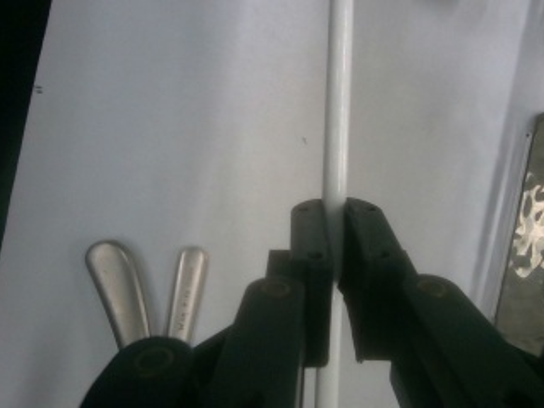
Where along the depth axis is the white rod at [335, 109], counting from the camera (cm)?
Roughly 9.1 centimetres from the viewpoint.
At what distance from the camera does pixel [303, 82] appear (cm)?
Its depth is about 18.4 centimetres.
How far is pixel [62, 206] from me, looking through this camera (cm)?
Roughly 16.3 centimetres from the viewpoint.
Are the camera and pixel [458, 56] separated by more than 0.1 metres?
yes
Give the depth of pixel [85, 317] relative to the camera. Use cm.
Maybe 17.0 centimetres.
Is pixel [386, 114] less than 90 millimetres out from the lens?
no
